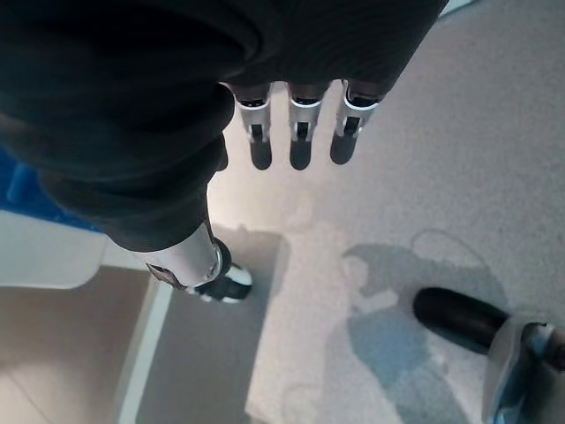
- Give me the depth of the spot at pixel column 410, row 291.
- 16.8 inches
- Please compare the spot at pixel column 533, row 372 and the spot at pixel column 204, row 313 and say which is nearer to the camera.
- the spot at pixel column 533, row 372
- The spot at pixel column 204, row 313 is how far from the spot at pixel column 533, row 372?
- 20.6 inches
